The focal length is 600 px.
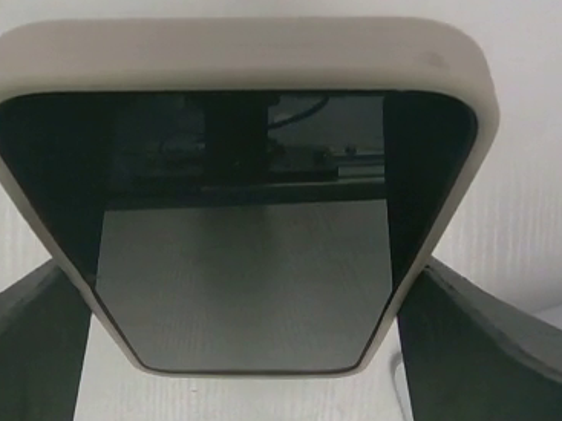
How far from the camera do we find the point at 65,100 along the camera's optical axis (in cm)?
7.7

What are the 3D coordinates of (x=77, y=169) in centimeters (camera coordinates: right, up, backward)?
(-3.1, 0.6, -9.0)

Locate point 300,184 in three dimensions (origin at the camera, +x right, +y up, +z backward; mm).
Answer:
(3, 4, -96)

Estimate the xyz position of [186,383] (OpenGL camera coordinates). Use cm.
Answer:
(-4.7, -8.6, -29.8)

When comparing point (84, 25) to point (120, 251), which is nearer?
point (84, 25)

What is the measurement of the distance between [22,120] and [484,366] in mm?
76

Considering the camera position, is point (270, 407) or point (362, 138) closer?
point (362, 138)

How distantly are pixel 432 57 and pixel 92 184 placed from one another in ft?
0.18

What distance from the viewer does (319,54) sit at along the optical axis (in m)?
0.08

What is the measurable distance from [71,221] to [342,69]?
0.06m

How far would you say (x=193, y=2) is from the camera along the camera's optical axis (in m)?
0.28

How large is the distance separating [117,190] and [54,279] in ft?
0.11

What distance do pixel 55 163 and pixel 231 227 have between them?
0.03 meters

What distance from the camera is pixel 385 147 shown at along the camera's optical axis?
87 mm

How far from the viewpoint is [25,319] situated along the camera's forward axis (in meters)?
0.10

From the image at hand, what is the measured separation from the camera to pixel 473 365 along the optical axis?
96 mm

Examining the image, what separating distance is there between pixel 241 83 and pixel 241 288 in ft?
0.22

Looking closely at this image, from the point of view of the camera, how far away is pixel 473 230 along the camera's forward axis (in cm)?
29.7

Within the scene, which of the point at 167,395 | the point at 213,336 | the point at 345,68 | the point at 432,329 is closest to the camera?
the point at 345,68

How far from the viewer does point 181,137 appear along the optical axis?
85 millimetres

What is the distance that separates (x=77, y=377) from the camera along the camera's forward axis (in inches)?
4.99

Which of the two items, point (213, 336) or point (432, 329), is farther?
point (213, 336)

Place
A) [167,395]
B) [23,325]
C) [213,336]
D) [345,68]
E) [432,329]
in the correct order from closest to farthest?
[345,68] → [23,325] → [432,329] → [213,336] → [167,395]
